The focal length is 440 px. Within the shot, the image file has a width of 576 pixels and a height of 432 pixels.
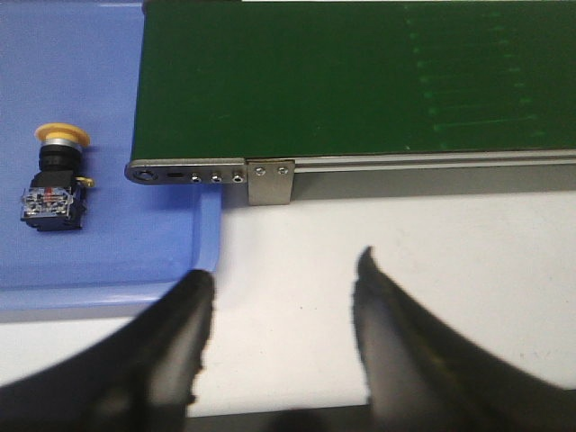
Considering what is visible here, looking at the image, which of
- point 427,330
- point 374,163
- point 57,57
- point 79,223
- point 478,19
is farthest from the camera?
point 57,57

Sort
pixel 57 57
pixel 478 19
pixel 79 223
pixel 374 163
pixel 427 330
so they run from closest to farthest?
pixel 427 330, pixel 374 163, pixel 79 223, pixel 478 19, pixel 57 57

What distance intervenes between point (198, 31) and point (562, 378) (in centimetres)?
37.4

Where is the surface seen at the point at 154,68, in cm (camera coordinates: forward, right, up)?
(33.2, -10.0, 9.5)

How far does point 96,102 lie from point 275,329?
0.255 m

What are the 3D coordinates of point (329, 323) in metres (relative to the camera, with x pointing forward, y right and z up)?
(0.328, 0.030, -0.095)

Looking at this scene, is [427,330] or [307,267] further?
[307,267]

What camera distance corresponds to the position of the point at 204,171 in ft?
0.990

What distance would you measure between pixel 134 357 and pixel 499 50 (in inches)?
14.45

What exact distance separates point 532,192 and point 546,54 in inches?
4.48

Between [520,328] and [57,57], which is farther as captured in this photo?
[57,57]

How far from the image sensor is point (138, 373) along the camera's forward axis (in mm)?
75

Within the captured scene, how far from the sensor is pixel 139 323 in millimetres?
86

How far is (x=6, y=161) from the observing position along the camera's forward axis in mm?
369

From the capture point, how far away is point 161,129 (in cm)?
30.9

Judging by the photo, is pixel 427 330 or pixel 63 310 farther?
pixel 63 310

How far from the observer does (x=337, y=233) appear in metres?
0.360

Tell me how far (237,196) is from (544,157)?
23.4 centimetres

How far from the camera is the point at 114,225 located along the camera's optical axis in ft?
1.142

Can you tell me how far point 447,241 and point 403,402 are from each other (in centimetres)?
29.5

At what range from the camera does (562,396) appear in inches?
2.58

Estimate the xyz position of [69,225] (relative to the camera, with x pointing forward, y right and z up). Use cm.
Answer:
(33.5, -16.5, -2.2)

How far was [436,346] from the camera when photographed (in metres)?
0.079
